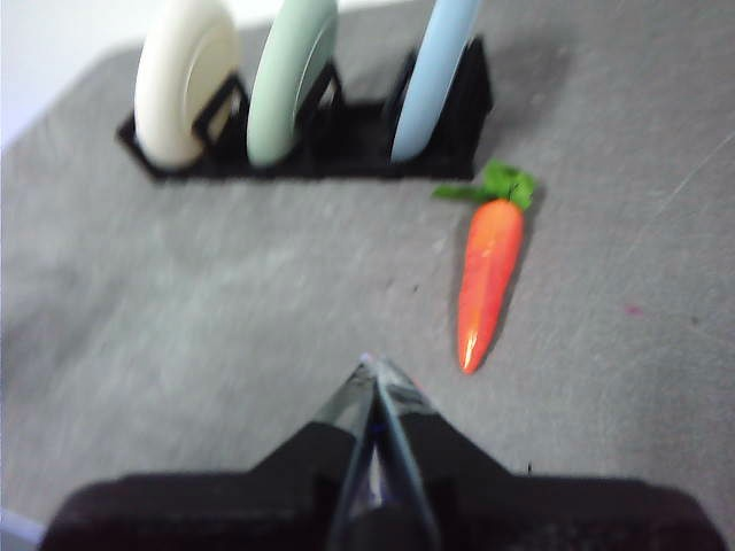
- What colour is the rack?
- The rack is black.
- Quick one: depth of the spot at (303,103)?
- I'd estimate 49.9 centimetres.
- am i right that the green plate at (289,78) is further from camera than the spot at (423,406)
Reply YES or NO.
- YES.
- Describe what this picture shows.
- A robot gripper points toward a toy-like carrot lying on a grey surface, with three pastel plates standing in a black rack behind it.
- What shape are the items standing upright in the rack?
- Round and flat, like discs
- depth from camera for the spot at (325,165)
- It's roughly 53.3 centimetres from the lens.
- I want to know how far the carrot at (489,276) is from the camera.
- Somewhere near 37.8 centimetres.
